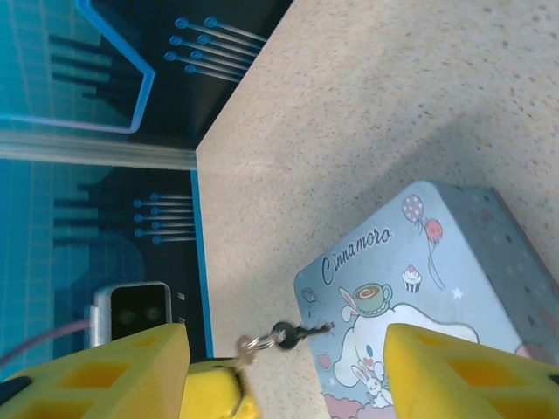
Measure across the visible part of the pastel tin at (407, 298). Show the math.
Real size ~ 14.6 cm
Edge pixels: (333, 322), (538, 257)
Apparent size = sqrt((538 - 333)**2 + (322 - 257)**2) = 215 px
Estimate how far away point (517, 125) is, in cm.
22.8
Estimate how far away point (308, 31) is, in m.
0.44
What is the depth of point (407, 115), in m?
0.31
